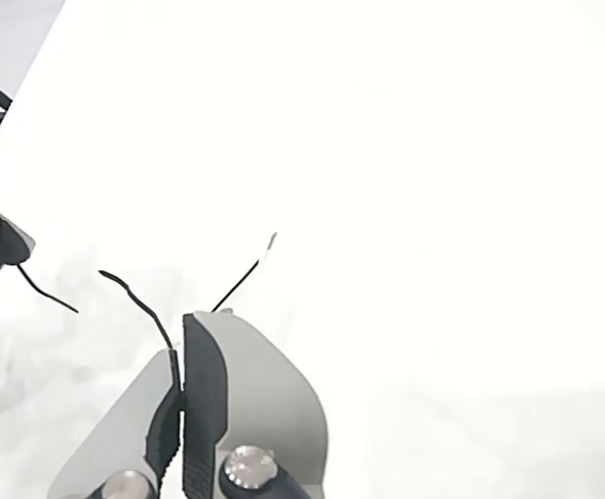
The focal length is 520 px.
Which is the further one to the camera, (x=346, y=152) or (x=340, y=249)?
(x=346, y=152)

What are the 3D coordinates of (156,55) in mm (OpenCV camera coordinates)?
(-138, -180, 484)

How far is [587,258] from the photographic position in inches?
10.18

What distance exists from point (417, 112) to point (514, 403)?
0.581 ft

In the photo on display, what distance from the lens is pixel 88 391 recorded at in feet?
1.124

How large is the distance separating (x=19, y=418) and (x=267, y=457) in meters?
0.368

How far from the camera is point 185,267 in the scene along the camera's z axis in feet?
1.166

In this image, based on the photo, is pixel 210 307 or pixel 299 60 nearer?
pixel 210 307

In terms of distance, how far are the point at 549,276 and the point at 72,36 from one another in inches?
22.06

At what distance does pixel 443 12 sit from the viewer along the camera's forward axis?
36.1 centimetres

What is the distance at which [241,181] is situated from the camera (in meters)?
0.370

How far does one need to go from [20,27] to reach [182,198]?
2215 mm

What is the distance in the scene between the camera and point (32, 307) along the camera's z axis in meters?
0.409

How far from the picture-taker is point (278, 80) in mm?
398

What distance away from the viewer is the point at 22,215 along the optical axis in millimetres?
472

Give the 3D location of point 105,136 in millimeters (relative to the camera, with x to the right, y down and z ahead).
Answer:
(-184, -104, 466)

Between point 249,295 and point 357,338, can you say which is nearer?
point 357,338

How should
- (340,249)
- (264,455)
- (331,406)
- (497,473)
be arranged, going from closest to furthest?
(264,455)
(497,473)
(331,406)
(340,249)

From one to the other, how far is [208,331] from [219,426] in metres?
0.021

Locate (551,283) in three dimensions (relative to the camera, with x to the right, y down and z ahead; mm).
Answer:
(113, 18, 260)

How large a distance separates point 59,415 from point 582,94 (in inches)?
14.98

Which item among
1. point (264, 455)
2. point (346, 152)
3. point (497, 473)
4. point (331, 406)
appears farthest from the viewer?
point (346, 152)

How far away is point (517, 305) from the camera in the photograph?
26.1 cm
